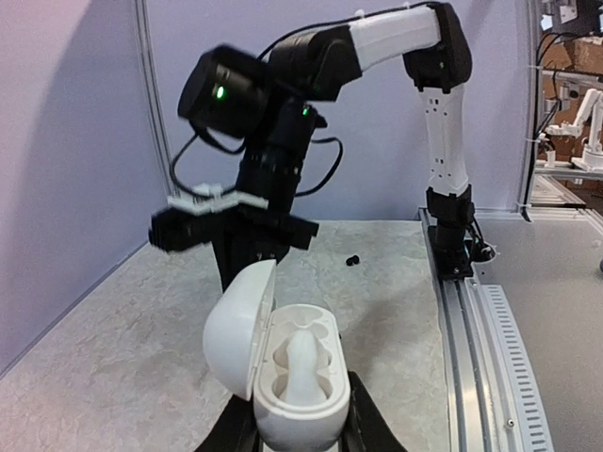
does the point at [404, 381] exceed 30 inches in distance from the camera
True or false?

false

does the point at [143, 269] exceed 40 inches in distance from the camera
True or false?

false

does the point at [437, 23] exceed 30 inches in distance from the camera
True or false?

false

